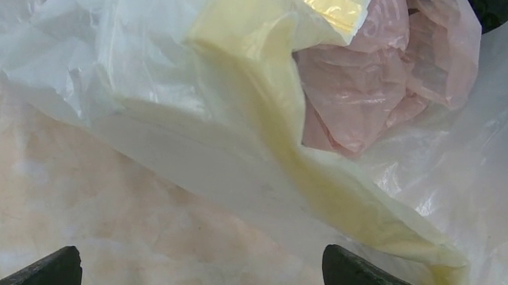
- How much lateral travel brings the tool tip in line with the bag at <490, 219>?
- right 146 millimeters
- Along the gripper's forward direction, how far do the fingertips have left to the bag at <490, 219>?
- 46 millimeters
